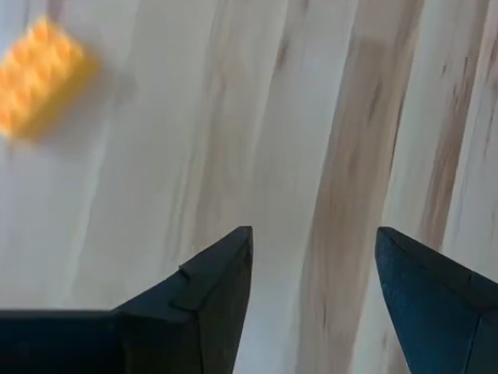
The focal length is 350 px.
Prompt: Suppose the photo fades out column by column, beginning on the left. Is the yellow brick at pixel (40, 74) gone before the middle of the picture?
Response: yes

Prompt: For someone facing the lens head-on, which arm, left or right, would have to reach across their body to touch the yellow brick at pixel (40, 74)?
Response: left

